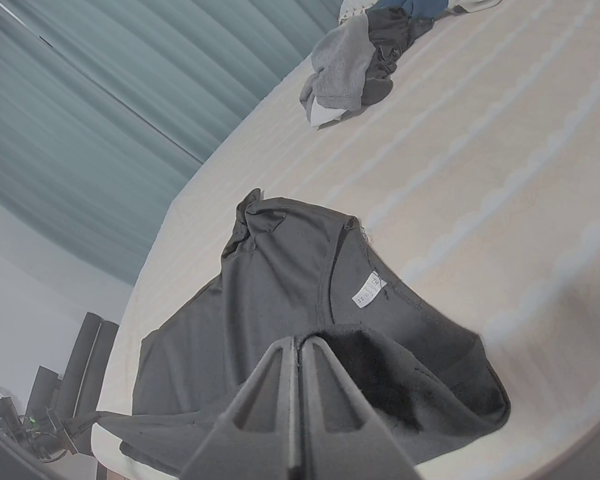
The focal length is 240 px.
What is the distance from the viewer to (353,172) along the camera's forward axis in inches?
12.20

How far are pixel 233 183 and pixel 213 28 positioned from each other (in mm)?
1200

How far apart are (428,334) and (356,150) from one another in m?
0.263

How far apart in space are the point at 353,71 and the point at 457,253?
32.9cm

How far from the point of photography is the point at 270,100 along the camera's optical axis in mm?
967

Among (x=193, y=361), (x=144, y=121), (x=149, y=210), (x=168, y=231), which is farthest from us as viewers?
(x=149, y=210)

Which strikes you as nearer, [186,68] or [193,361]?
[193,361]

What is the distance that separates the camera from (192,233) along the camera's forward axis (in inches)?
27.40

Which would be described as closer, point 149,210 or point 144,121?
point 144,121

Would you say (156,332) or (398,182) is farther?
(156,332)

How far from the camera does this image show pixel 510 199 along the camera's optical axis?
15.2 cm

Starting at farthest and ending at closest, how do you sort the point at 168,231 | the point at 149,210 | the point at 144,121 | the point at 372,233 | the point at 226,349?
the point at 149,210 > the point at 144,121 > the point at 168,231 > the point at 226,349 > the point at 372,233

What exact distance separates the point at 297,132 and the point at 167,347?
539 mm

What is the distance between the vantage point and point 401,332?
0.561ft

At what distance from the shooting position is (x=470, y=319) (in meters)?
0.142

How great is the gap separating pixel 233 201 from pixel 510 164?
0.542 metres

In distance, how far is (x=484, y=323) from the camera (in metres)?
0.134

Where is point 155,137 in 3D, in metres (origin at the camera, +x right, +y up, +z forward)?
(-1.002, 0.692, 1.402)

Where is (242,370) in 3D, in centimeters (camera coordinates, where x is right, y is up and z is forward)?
(-6.4, -15.1, 25.8)

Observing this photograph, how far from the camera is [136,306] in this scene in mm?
801

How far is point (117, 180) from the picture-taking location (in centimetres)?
154.7

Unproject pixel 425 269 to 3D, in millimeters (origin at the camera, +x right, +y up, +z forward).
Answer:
(102, -25, 183)

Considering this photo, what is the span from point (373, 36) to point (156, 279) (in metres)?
0.921
